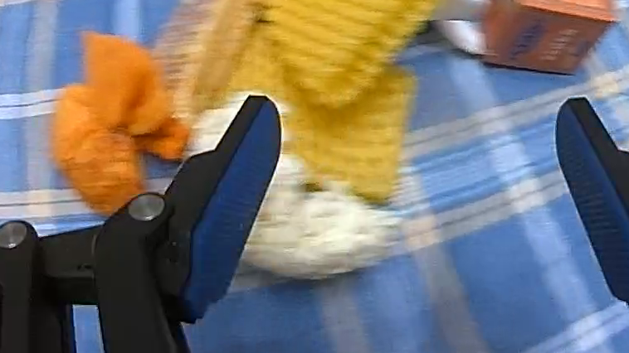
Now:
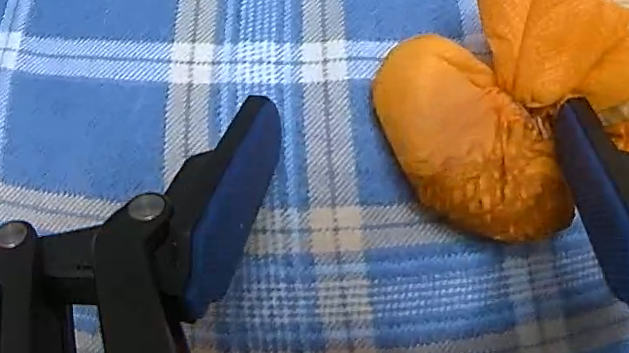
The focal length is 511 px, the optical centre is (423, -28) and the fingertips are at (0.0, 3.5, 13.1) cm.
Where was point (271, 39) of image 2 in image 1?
[12, 92]
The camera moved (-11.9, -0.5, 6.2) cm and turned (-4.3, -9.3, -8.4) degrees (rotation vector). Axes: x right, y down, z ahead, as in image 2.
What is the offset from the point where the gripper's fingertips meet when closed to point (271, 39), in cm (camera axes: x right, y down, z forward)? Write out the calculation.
Match in image 1: (12, 92)
Lens distortion: too large to triangulate
Depth ≈ 14.1 cm
Right of the camera ≈ -4.4 cm
Down from the camera ≈ 1.9 cm
From the fingertips = (right, down, depth) - fingertips = (-4.4, 1.9, 14.1) - (0.0, 3.5, 13.1) = (-4.4, -1.6, 1.0) cm
Between the fingers? maybe
